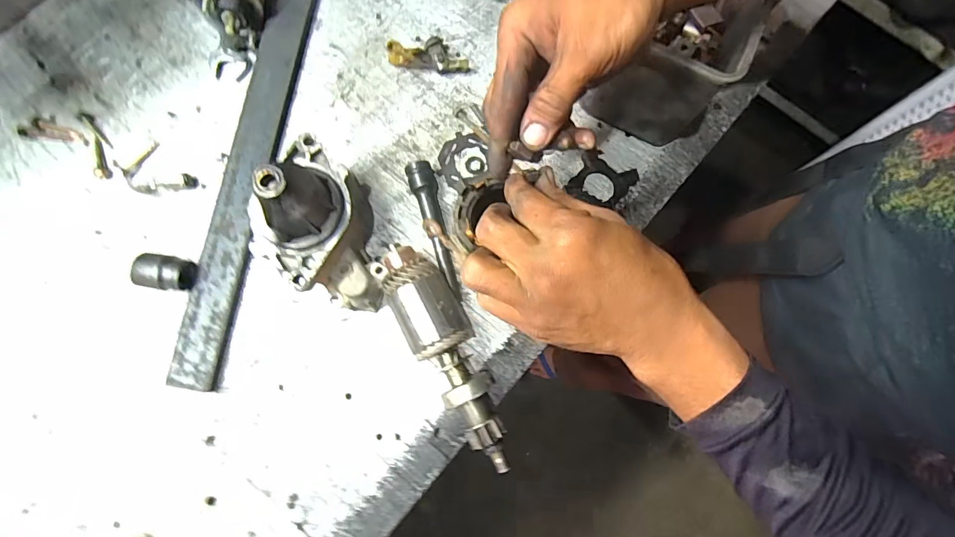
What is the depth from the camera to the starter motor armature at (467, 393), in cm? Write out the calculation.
Edges: (394, 246), (508, 471)
True span parallel to the image plane ≈ 20.0 cm
Apparent span = √((508 - 394)² + (471 - 246)²) = 252 px
Focal length ≈ 430 px
Depth = focal length · true span / apparent span = 430 · 20.0 / 252 = 34.1 cm
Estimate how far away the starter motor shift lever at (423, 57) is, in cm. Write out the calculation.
Edges: (390, 63), (467, 59)
True span parallel to the image plane ≈ 7.2 cm
Apparent span = √((467 - 390)² + (63 - 59)²) = 77 px
Depth = focal length · true span / apparent span = 430 · 7.2 / 77 = 40.2 cm
